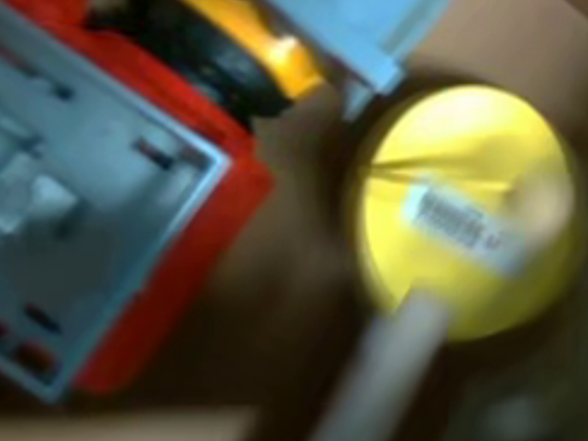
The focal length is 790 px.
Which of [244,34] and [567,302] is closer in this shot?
[244,34]

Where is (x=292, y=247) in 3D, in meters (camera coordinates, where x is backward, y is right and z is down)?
(-0.172, 0.000, 0.006)

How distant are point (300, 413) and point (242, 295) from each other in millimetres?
29

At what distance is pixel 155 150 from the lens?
109 mm

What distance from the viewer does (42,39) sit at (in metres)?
0.103

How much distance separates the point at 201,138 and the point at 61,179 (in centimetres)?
2.0

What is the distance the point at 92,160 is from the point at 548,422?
118mm

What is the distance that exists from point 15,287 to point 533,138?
100mm

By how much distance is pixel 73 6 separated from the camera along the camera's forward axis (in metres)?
0.116

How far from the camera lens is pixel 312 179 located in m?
0.173

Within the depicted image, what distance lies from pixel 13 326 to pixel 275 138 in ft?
0.262

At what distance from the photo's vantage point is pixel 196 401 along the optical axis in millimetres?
171

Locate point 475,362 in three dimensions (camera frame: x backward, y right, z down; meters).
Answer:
(-0.171, 0.040, 0.032)

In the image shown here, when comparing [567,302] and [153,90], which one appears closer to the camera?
[153,90]

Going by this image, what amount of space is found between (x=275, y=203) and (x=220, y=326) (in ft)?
0.097

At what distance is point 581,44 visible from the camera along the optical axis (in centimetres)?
17.5

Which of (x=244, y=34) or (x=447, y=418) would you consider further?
(x=447, y=418)

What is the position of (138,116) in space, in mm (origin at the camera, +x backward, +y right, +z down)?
(-108, -21, -14)

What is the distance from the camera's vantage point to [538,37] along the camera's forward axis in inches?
6.89

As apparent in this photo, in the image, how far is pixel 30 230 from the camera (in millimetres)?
107

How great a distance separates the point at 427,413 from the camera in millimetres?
171
